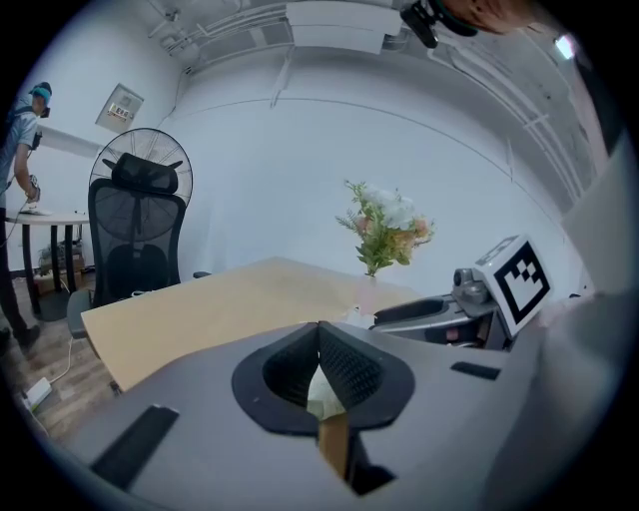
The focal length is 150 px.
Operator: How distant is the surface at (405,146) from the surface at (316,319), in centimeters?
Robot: roughly 134.9 cm
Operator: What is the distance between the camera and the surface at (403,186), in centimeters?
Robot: About 95.8 cm.
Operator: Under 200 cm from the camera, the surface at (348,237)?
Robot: Yes
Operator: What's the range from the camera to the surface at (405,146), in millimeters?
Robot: It's roughly 933 mm from the lens.
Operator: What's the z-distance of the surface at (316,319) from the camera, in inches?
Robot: Roughly 13.3 in from the viewpoint.
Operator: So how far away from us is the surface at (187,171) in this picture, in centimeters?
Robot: The surface at (187,171) sits about 78.9 cm away.
